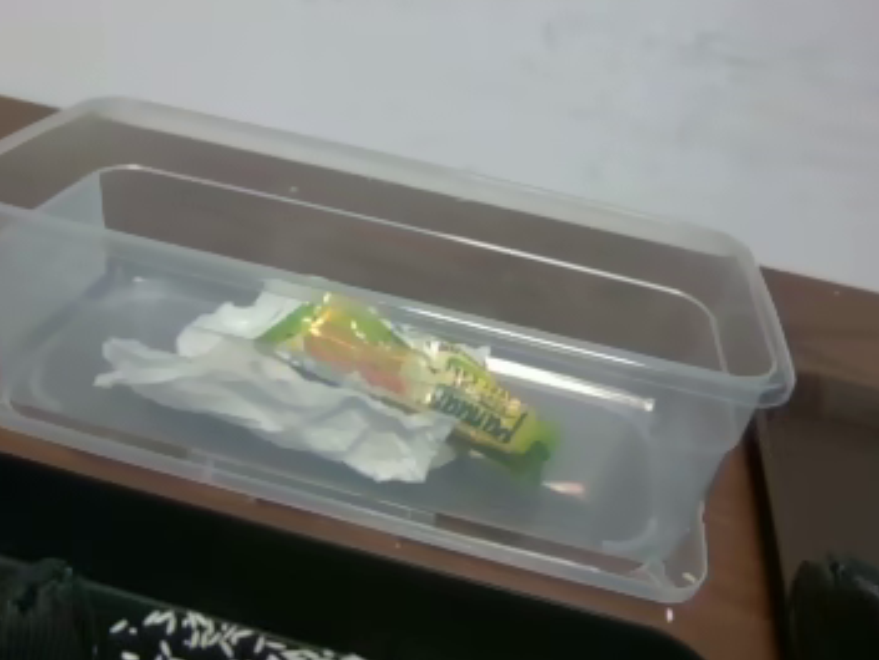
> Robot, how far are your fingertips from the tub @ (730, 310)?
291 mm.
